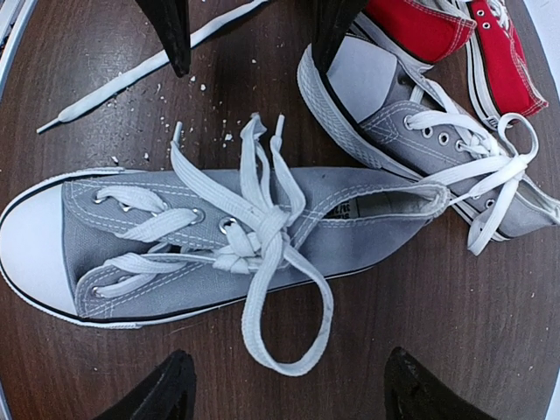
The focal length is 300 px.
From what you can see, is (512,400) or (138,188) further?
(512,400)

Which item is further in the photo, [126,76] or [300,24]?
[300,24]

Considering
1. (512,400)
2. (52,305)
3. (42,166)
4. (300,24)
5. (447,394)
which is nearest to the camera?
(447,394)

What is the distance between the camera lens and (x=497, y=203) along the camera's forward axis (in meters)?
0.171

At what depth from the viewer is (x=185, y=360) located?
90 millimetres

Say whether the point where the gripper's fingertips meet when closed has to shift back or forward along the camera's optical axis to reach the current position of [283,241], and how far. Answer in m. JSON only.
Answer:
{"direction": "forward", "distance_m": 0.025}

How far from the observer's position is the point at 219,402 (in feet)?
0.561

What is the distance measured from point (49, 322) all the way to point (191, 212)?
0.462 ft

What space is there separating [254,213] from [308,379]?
140 mm

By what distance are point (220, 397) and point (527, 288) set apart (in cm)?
34.5

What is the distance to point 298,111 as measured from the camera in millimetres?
201

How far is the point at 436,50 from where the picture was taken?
0.191 m

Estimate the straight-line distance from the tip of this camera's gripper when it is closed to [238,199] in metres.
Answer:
0.069

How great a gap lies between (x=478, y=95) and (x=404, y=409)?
0.284 meters

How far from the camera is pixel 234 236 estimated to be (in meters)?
0.123

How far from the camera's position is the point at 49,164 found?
154 mm

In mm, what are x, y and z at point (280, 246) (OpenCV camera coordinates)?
(-2, 15, 114)

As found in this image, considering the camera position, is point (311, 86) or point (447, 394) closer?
point (447, 394)

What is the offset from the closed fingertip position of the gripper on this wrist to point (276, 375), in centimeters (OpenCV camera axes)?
(-0.7, 6.1, 9.1)

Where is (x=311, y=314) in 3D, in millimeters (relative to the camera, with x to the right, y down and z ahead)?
(18, 72, 192)

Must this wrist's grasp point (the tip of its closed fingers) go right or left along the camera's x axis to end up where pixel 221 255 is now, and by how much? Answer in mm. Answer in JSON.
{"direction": "left", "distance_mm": 28}

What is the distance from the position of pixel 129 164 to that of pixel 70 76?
0.285 feet

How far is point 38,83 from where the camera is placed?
15.3 cm

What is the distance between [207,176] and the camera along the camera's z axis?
133 mm

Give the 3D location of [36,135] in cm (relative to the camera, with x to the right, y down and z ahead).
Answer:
(-17.2, -5.1, 15.2)

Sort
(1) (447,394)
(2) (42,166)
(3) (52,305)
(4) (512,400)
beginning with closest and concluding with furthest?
(1) (447,394) < (3) (52,305) < (2) (42,166) < (4) (512,400)

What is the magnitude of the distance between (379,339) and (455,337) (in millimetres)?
90
